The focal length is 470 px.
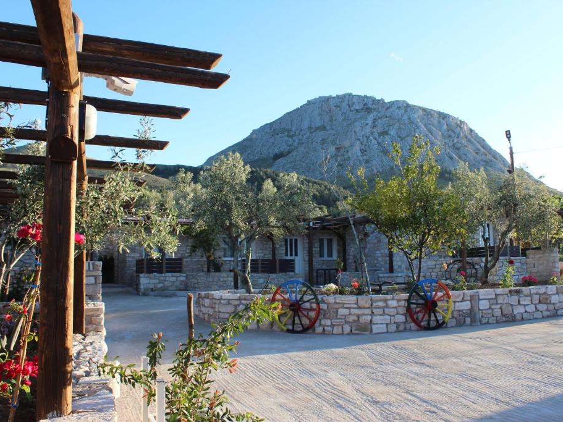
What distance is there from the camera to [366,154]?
2447 inches

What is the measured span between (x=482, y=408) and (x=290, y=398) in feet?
6.28

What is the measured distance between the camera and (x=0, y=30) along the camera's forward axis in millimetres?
3516

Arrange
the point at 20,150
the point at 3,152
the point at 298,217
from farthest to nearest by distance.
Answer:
the point at 20,150 → the point at 298,217 → the point at 3,152

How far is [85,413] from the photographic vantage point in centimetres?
312

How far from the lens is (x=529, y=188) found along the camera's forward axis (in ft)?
47.7

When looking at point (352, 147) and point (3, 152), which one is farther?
point (352, 147)

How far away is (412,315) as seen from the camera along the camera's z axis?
29.0ft

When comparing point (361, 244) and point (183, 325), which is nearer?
point (183, 325)

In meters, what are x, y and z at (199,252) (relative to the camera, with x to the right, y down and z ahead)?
(-3.33, 1.69, 19.45)

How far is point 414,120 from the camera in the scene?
7022cm

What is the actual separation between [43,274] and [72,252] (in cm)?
22

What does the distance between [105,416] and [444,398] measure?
3413 millimetres

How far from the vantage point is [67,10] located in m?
2.59

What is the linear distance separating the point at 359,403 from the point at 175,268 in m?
15.0

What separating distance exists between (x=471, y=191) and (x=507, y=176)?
1.22 meters

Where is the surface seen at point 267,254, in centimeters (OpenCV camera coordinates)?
(-60, 196, 2121)

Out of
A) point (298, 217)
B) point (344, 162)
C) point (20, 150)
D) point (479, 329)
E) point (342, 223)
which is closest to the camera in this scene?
point (479, 329)

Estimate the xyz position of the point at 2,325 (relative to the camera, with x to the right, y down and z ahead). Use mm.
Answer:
(-3988, 1646, 6897)

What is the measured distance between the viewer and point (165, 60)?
3.70 metres

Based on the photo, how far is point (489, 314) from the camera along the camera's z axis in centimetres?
949

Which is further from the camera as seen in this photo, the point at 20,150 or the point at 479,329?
the point at 20,150

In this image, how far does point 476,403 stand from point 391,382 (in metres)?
1.08
